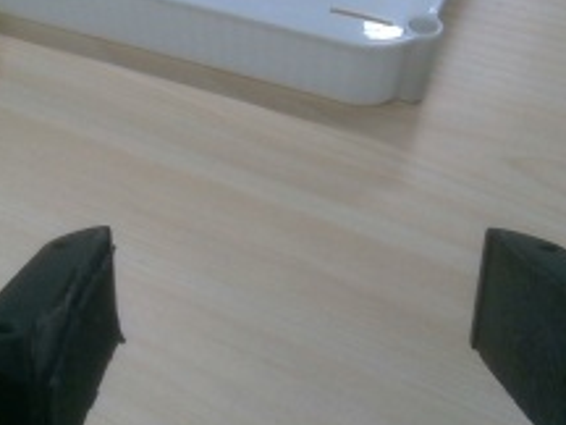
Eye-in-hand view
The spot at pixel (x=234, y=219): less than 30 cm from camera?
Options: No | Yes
Yes
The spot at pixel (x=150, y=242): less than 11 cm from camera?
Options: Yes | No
No
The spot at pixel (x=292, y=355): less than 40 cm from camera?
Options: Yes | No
Yes
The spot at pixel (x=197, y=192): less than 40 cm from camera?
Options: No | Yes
Yes
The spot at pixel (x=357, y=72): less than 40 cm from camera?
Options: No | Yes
Yes
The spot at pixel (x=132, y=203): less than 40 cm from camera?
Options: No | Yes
Yes
